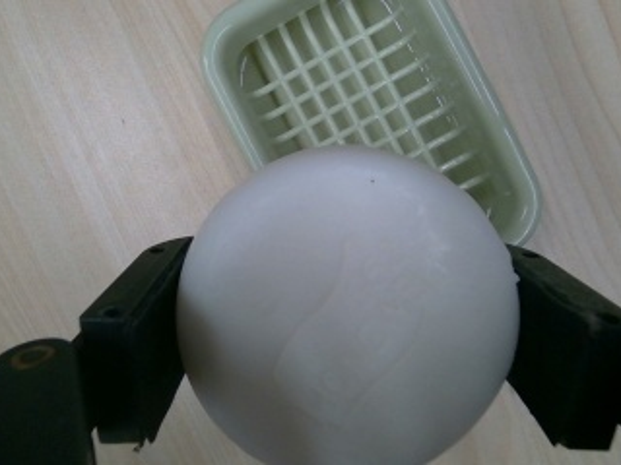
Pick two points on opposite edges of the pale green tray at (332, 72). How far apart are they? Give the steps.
Actual size ≈ 10.8 cm
Opposite edges: (207, 42), (512, 132)
Apparent size = √((512 - 207)² + (132 - 42)²) = 318 px
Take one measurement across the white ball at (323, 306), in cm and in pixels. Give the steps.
Actual size ≈ 6.2 cm
Opposite edges: (179, 306), (517, 306)
Apparent size = 517 - 179 = 338 px
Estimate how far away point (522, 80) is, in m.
0.167
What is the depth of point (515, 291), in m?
0.079
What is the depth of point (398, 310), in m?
0.069
